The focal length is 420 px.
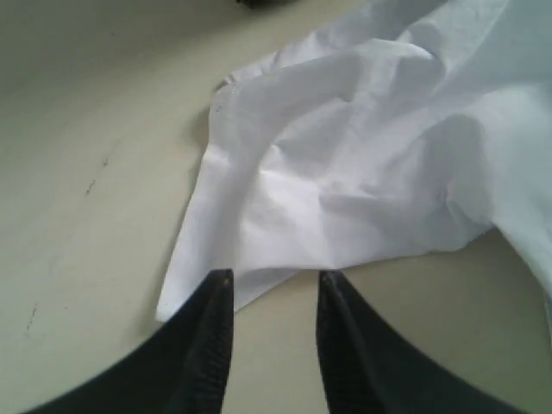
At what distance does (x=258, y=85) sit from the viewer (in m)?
0.341

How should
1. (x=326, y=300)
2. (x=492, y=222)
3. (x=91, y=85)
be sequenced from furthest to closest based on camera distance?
(x=91, y=85)
(x=492, y=222)
(x=326, y=300)

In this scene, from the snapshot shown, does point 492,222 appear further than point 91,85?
No

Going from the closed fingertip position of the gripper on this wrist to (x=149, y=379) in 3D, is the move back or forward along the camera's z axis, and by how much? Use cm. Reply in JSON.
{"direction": "back", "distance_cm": 5.3}

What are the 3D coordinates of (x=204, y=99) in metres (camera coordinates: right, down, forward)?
(-0.060, -0.077, 0.369)

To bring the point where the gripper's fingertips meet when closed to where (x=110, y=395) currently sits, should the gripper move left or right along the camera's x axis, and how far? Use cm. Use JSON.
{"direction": "left", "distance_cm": 2.5}

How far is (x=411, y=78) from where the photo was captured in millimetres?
313

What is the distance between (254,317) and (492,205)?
0.608 ft

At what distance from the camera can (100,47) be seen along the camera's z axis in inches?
15.99

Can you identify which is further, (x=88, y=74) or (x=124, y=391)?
(x=88, y=74)

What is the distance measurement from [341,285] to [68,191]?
338 mm

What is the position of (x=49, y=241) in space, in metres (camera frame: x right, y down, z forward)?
(-0.194, 0.047, 0.370)

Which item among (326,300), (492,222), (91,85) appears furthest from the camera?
(91,85)

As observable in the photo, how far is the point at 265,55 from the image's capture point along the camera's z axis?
36.8cm

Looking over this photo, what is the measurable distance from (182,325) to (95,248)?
304mm

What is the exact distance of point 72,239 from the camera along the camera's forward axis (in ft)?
1.199

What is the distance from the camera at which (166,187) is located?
358 mm

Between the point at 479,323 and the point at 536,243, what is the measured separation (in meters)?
0.065

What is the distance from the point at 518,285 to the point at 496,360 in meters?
0.052

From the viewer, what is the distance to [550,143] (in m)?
0.297

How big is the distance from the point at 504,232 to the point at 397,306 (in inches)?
3.44

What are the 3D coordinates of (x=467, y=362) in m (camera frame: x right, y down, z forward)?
(0.130, 0.117, 0.288)

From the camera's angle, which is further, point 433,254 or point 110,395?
point 433,254

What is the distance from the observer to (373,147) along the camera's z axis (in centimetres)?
32.1

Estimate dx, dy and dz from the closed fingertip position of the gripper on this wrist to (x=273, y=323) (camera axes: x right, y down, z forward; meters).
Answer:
(-0.002, 0.069, 0.196)

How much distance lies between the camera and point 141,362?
7.2 cm

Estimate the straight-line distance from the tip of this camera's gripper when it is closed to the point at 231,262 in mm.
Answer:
201
